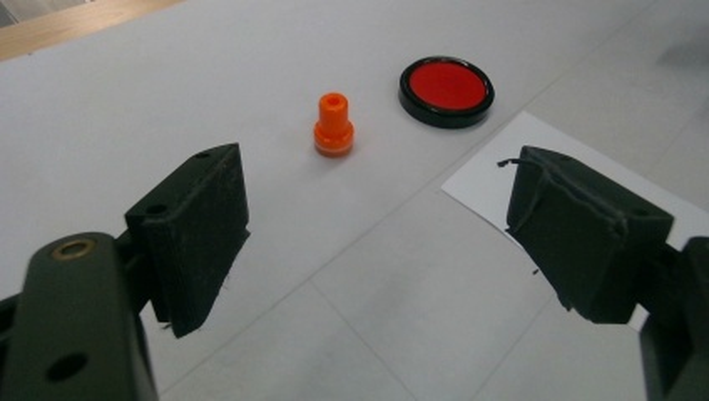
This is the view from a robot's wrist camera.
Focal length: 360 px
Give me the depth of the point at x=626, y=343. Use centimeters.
~17.5 cm
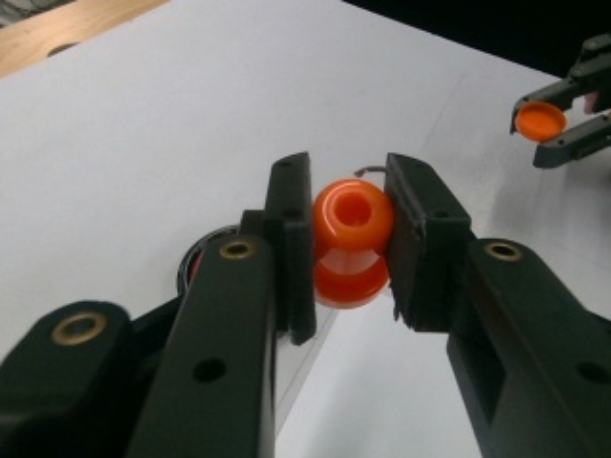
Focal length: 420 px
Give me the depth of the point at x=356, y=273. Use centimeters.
~10.3 cm
